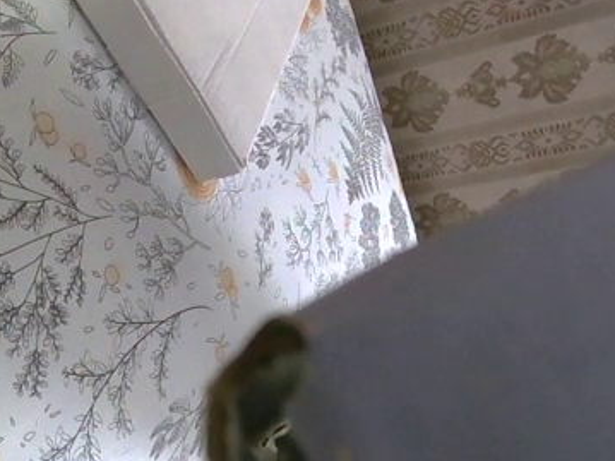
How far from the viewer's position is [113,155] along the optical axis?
0.302m

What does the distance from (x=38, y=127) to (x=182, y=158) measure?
0.097m

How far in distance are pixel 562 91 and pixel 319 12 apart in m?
0.265

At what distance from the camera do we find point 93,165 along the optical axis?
11.37 inches

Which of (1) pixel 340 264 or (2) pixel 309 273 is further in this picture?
(1) pixel 340 264

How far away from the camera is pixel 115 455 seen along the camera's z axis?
27.3cm

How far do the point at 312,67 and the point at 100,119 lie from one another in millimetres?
267

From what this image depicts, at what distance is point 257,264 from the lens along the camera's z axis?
1.335 ft

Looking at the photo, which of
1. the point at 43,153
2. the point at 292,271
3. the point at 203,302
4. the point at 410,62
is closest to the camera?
the point at 43,153

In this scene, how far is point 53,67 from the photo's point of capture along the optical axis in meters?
0.276

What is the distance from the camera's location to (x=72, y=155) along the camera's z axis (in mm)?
278

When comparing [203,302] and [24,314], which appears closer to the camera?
[24,314]

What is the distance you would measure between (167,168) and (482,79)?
0.446 meters

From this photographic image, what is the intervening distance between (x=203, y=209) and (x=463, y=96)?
1.386ft

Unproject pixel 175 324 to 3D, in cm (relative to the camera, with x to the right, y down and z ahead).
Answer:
(-6.5, 4.6, 32.4)

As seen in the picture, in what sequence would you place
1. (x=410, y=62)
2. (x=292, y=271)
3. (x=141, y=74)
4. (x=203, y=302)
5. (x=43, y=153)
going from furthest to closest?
(x=410, y=62)
(x=292, y=271)
(x=203, y=302)
(x=141, y=74)
(x=43, y=153)

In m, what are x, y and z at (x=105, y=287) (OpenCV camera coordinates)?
(-0.087, 0.024, 0.284)

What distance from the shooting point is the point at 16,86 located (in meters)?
0.256

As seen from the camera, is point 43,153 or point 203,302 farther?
point 203,302

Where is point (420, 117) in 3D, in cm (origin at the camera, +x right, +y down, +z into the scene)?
(12.0, -12.0, 72.5)

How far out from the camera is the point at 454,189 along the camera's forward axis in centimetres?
74.8

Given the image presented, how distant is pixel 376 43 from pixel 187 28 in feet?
1.385

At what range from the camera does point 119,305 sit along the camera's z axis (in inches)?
11.41
